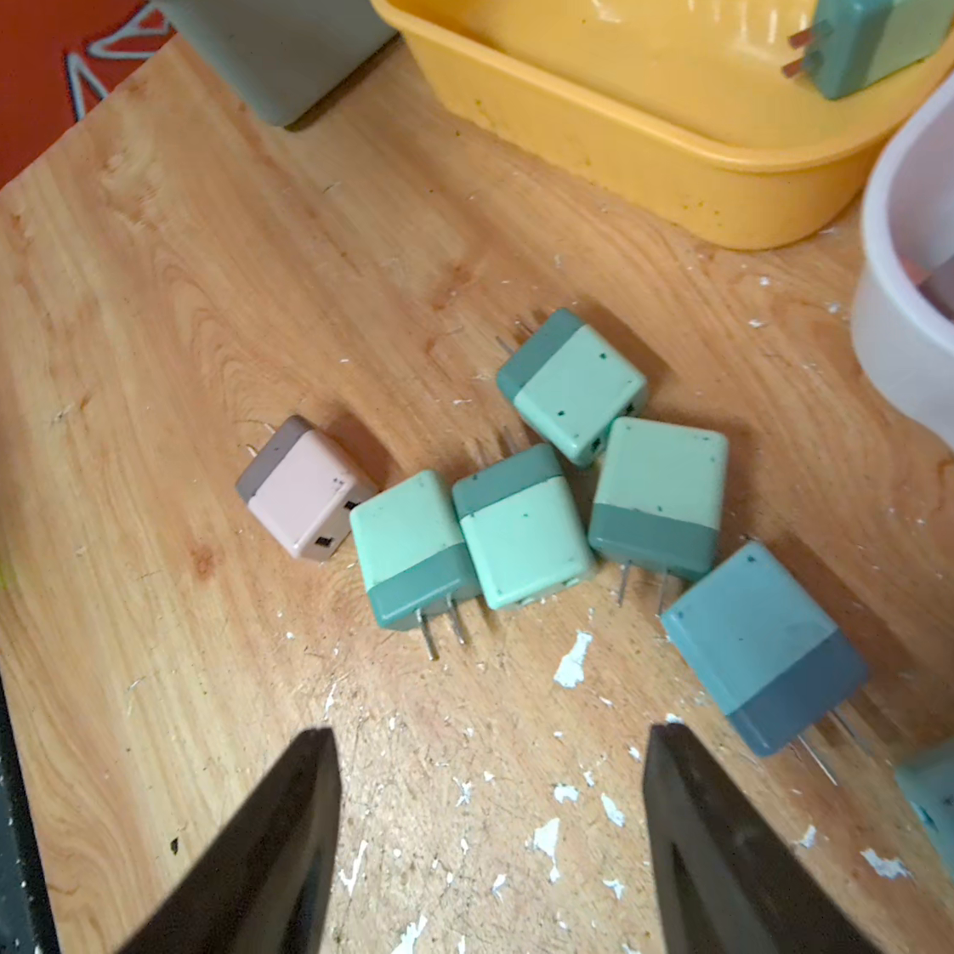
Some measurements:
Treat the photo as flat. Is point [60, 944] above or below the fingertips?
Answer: below
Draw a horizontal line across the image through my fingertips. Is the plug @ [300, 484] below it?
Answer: no
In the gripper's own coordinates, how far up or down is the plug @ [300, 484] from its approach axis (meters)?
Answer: 0.035 down
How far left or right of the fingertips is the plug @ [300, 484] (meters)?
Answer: 0.079 to the left
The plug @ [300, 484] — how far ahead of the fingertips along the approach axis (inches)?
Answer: 5.4
